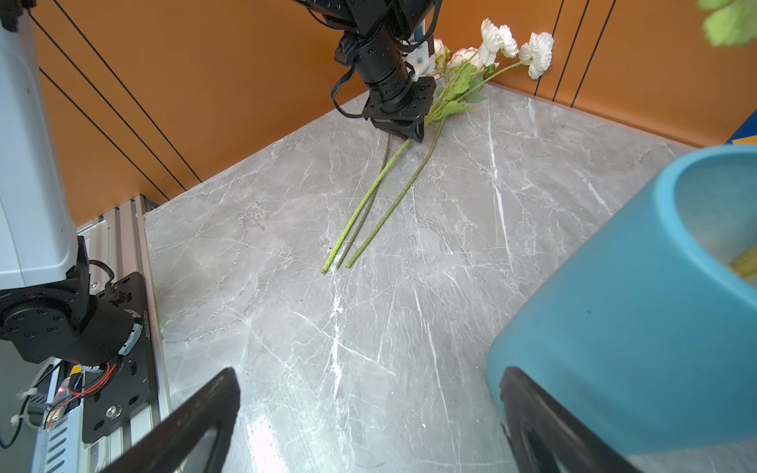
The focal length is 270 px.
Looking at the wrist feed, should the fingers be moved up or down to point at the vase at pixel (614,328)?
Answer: Up
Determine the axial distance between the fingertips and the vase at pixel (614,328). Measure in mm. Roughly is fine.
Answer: Roughly 11 mm
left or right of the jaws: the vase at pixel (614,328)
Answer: Right
